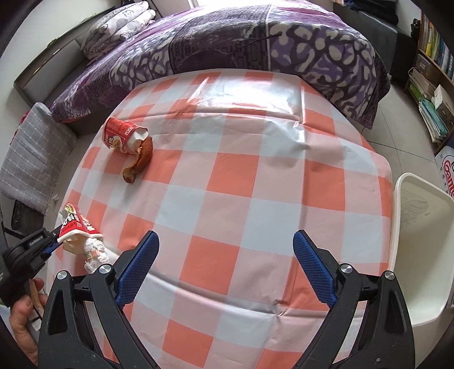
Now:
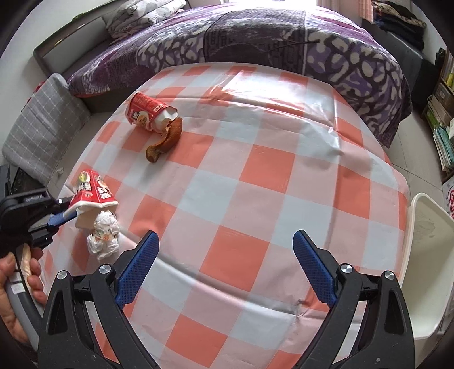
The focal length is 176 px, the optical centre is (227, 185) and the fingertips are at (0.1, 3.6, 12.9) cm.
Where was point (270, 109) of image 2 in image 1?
[232, 113]
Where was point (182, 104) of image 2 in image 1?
[151, 122]
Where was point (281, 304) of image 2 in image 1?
[259, 305]
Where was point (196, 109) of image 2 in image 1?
[164, 126]
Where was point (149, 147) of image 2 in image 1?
[124, 170]
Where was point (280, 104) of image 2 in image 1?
[242, 106]
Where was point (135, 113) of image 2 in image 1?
[110, 139]
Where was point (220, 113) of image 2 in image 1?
[186, 126]
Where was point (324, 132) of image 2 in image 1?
[288, 128]
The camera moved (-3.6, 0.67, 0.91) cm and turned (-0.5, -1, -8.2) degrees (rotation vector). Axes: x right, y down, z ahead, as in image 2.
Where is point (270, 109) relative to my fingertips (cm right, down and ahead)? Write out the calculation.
In image 1: (232, 113)
Lens distortion: too large to triangulate
Depth by eye ~ 23.8 cm
Right of the camera ~ 6.5 cm
Down from the camera ~ -11.4 cm
From the fingertips = (right, down, depth) - fingertips = (6.5, -11.4, 23.8) - (0.1, 3.6, 12.9) = (6.4, -15.0, 10.9) cm
Is that point where the fingertips would close? no
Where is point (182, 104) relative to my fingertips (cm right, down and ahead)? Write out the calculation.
In image 1: (151, 122)
Lens distortion: too large to triangulate
Depth by eye ~ 27.8 cm
Right of the camera ~ -7.9 cm
Down from the camera ~ -14.3 cm
From the fingertips = (right, down, depth) - fingertips = (-7.9, -14.3, 27.8) - (0.1, 3.6, 12.9) = (-8.0, -17.9, 14.9) cm
Is that point where the fingertips would close? no
